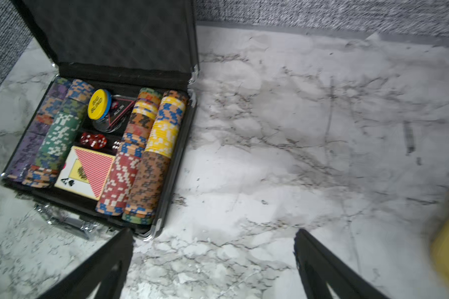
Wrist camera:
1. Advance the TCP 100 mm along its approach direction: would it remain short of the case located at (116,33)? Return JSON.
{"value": true}
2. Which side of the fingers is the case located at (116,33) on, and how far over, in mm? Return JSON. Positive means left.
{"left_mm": 153}
